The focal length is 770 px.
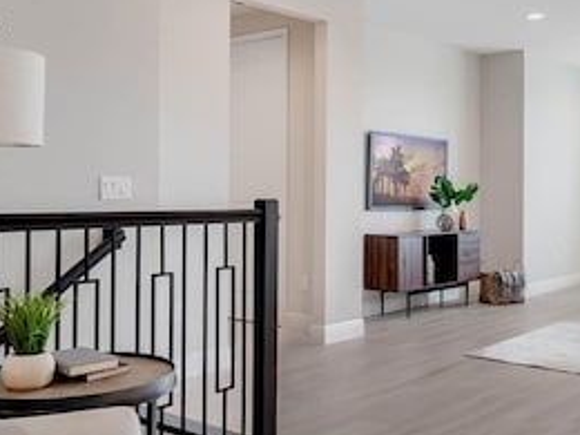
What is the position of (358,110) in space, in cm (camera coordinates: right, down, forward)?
(56, -86, 612)

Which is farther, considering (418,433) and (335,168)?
(335,168)

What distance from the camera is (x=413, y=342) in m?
5.80

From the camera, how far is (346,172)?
604 cm

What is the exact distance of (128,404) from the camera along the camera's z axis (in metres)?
2.44

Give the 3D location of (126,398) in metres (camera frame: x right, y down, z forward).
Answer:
(-0.45, 0.51, 2.33)

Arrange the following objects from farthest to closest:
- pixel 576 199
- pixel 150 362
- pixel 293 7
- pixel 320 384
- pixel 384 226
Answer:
pixel 576 199 → pixel 384 226 → pixel 293 7 → pixel 320 384 → pixel 150 362

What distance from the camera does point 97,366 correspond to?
2.52 meters

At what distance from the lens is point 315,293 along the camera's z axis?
5997 mm

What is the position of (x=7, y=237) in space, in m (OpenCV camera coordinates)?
(-1.30, 0.08, 3.91)

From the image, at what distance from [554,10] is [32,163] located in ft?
14.3

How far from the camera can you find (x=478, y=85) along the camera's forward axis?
8269 mm

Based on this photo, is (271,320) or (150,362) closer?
(150,362)

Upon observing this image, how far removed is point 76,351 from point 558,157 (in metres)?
7.12

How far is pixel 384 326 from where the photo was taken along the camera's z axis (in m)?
6.50

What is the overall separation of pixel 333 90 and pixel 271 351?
2.85 meters

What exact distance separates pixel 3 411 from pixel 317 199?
3846 millimetres

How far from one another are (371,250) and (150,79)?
304 centimetres

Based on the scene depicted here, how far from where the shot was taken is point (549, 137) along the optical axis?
842 cm

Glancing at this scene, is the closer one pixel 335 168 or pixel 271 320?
pixel 271 320

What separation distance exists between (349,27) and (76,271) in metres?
3.10

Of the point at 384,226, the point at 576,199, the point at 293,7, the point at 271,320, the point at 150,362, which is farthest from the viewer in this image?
the point at 576,199

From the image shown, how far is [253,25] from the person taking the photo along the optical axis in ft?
21.3
